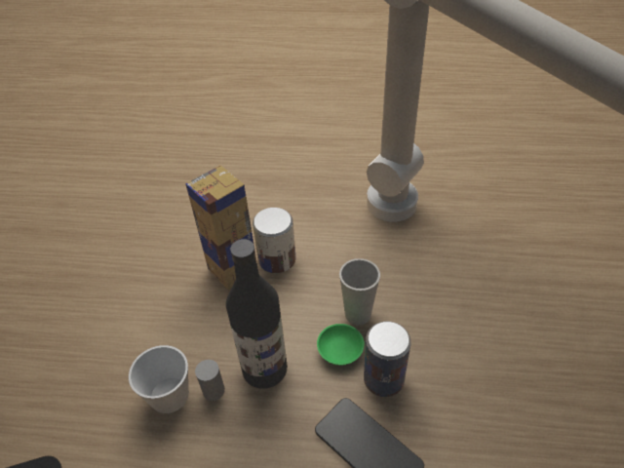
Depth of the surface at (441, 443) from the viewer? Answer in inches. Just the number. 33.3
Based on this photo, what's the distance between the bottle @ (255, 321) and the surface at (258, 355)? Answer in inches. Just the number. 3.4
Who is nearer to the camera, the cup @ (359, 298) or the bottle @ (255, 321)? bottle
distance the bowl @ (340, 343) and the cup @ (359, 298)
Answer in inches. Just the number. 3.7
For this image, determine the depth of the bowl @ (340, 343). Answer in inches. Just the number. 38.0
Depth reading at the surface at (261, 154)? Answer in inches. Just the number. 52.2
From the camera, how far is the surface at (335, 271)? Answer in inches. Just the number. 42.5
need distance the surface at (546, 212) to the surface at (285, 270)
Answer in inches. Just the number. 21.8
